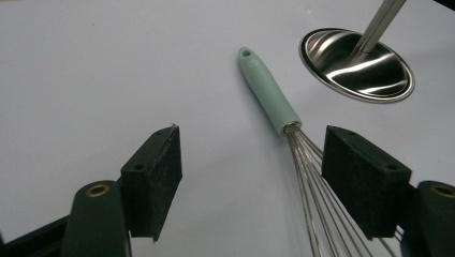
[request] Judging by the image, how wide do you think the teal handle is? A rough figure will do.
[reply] 0.02 m
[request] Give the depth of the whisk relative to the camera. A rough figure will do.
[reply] 0.16 m
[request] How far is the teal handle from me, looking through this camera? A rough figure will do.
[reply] 0.19 m
